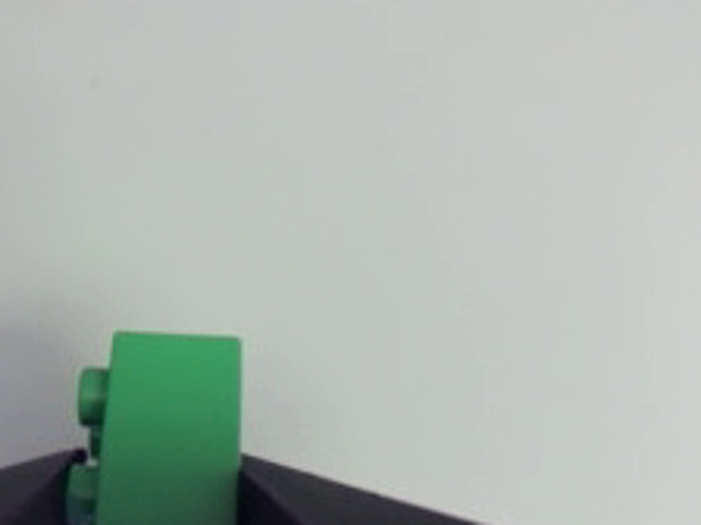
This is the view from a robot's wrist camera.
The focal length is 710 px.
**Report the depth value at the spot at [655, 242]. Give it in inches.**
approximately 9.3 inches

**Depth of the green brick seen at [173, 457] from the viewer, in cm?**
approximately 10.4 centimeters

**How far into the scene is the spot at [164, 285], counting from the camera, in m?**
approximately 0.192 meters

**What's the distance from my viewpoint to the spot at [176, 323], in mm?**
approximately 187 millimeters

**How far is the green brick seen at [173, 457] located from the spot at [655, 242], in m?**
approximately 0.194 meters

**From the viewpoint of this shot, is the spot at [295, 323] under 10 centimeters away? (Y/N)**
N

